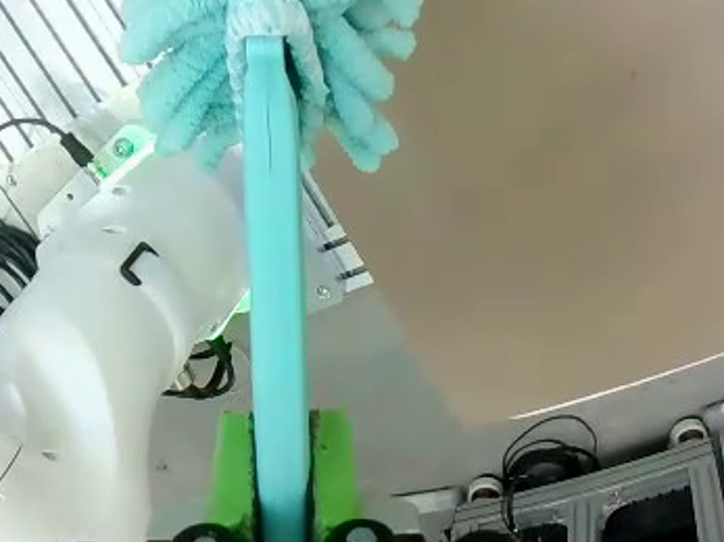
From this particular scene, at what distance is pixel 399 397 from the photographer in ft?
5.47

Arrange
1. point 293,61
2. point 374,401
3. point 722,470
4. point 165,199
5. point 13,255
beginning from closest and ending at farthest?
point 293,61 → point 165,199 → point 13,255 → point 722,470 → point 374,401

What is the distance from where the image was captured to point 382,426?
1730 mm

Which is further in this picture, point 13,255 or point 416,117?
point 13,255

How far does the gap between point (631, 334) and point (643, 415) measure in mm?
1219

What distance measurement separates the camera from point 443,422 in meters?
1.67

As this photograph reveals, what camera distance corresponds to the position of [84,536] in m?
0.32

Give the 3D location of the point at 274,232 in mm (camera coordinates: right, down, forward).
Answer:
(-14, -6, 119)

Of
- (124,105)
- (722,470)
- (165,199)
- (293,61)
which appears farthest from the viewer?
(722,470)

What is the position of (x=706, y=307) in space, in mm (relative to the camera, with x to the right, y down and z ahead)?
(204, 23, 413)

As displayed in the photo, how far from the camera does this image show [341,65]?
12.8cm

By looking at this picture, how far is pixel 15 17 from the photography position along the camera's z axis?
21.39 inches

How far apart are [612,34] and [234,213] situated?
0.30 metres

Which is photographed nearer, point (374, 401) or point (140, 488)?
point (140, 488)

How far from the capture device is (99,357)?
0.39m

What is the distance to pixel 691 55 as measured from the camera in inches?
13.44

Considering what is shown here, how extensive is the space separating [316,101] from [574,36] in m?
0.27

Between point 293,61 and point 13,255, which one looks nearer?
point 293,61

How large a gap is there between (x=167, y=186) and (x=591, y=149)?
0.943 feet

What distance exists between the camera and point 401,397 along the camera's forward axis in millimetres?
1672

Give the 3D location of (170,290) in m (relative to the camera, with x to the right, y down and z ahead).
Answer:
(-0.118, 0.013, 0.456)

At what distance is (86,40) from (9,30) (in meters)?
0.08
